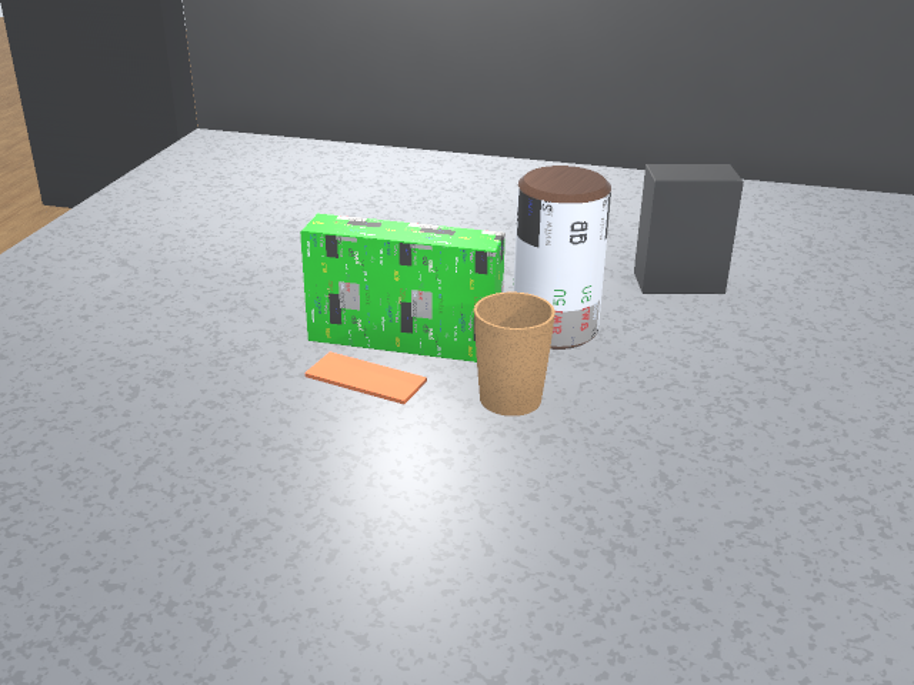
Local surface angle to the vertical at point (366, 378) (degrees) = 90
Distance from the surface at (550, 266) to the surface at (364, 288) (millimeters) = 133
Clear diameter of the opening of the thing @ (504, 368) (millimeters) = 49
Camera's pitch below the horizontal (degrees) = 30
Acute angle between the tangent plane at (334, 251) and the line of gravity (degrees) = 0
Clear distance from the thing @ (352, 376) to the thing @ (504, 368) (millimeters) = 40
